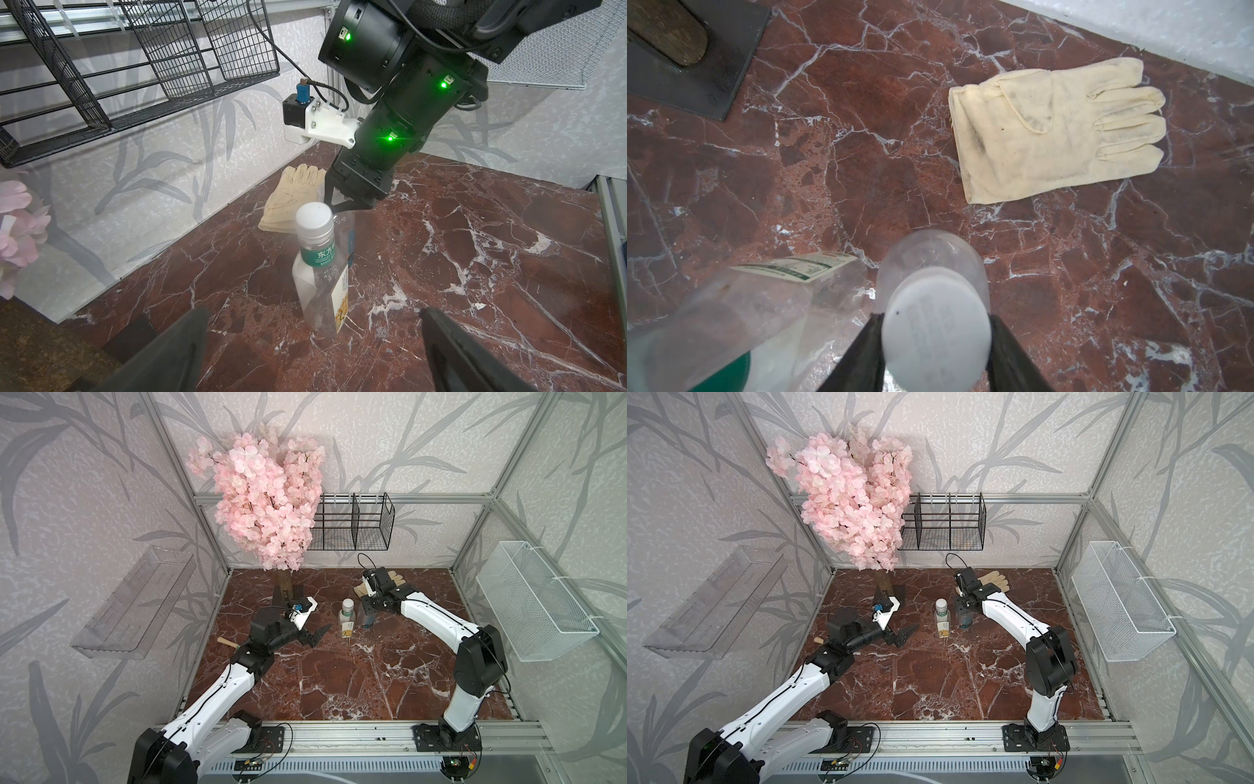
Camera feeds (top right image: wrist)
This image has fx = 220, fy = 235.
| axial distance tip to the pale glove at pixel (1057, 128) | 205 millimetres. |
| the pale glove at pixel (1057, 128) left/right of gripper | Right. |
